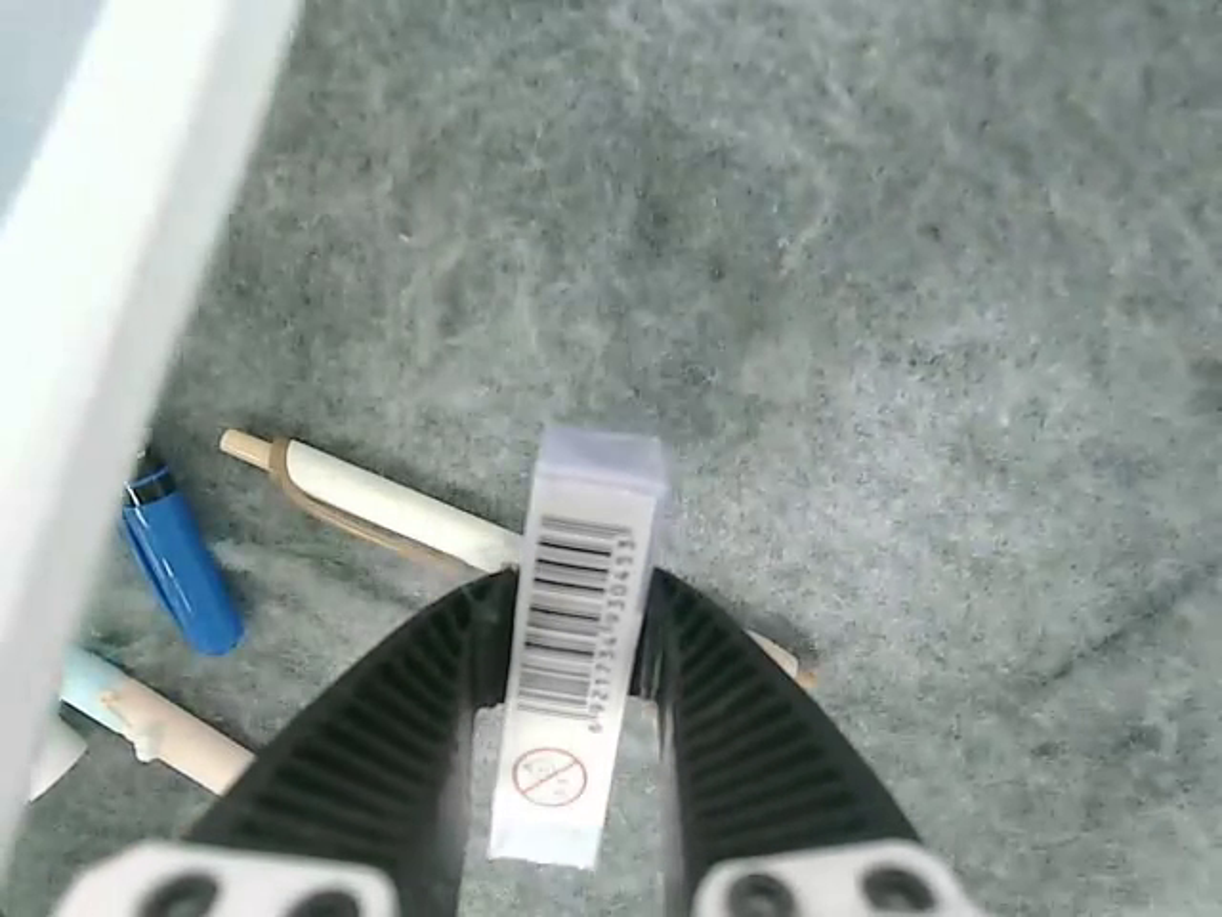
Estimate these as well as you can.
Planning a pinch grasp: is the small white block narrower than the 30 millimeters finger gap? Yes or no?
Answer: yes
